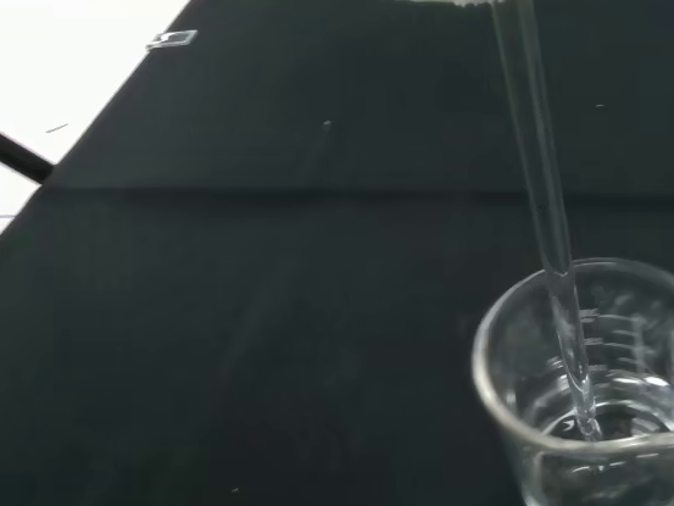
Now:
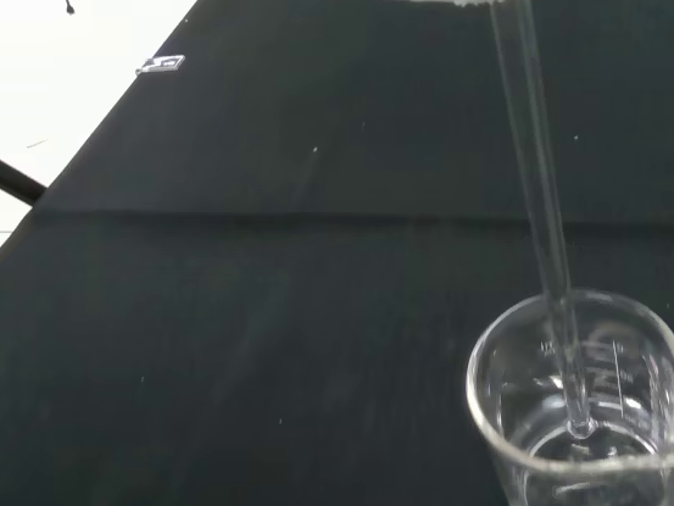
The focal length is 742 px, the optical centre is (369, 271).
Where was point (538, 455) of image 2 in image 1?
[551, 434]
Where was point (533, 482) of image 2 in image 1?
[545, 462]
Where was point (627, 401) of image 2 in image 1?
[646, 377]
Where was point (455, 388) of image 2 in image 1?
[464, 365]
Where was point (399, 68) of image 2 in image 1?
[412, 39]
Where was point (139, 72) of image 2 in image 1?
[150, 48]
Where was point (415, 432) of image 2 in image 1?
[425, 411]
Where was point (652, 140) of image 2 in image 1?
out of view
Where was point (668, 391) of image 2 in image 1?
out of view
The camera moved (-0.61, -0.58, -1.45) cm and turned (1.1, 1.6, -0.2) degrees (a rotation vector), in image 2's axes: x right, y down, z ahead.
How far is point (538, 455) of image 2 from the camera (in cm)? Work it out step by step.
In image 1: (551, 434)
Lens distortion: small
With the camera's turn undone = (551, 434) rotated by (-1.1, -1.6, 0.2) degrees = (529, 448)
Parallax in x = 529 − 538 = -9 px, too small to triangulate
Depth ≈ 30.1 cm
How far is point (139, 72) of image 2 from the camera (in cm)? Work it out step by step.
In image 1: (150, 48)
Lens distortion: small
With the camera's turn undone = (150, 48) rotated by (-1.1, -1.6, 0.2) degrees = (129, 61)
Parallax in y = 61 − 72 = -11 px
Pixels from centre = 61 − 271 = -210 px
Depth = (focal length × move down − pixels from centre × move ahead) ÷ parallax = (742 × (-0.58) − (-210) × (-1.45)) ÷ (-11) = (-430.36 − 304.5) ÷ (-11) = -734.86 ÷ (-11) = 66.8 cm
